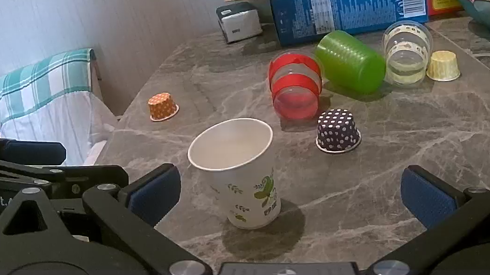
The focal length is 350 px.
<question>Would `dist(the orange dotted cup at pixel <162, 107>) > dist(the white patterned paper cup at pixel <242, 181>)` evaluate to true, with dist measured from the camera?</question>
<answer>Yes.</answer>
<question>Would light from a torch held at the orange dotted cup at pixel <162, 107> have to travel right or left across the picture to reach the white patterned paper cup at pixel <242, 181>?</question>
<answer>Right.</answer>
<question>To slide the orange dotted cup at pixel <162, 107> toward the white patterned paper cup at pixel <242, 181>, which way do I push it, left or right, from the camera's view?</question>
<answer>Right.</answer>
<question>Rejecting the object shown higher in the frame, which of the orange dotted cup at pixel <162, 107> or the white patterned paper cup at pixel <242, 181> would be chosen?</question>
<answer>The white patterned paper cup.</answer>
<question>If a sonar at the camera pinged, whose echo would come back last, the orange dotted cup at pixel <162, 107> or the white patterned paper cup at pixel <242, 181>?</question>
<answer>The orange dotted cup.</answer>
